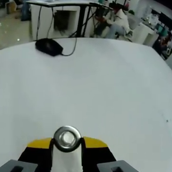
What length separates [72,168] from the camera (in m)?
0.143

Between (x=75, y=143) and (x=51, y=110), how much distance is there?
11.1cm

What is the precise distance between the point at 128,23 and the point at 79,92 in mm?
2077

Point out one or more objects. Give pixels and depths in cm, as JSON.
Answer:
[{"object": "washer", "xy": [57, 140], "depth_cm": 11.3}]

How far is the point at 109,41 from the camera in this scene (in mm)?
493

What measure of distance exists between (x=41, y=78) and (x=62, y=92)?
0.229 feet

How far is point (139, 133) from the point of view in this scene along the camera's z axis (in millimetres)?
223

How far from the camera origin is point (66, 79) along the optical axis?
26.7 cm

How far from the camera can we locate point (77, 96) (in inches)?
9.57

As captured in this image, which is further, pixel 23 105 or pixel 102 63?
pixel 102 63

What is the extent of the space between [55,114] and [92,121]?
0.082 m

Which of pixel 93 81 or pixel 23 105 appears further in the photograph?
pixel 93 81

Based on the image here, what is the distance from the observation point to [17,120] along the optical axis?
167mm

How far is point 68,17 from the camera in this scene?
1.854 m

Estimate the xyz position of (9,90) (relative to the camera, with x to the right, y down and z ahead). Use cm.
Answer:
(-18.7, 0.9, 20.2)

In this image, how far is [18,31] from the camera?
1.886 meters

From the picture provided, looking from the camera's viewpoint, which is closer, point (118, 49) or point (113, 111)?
point (113, 111)

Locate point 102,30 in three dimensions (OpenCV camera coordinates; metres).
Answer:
(0.395, -1.138, 1.879)
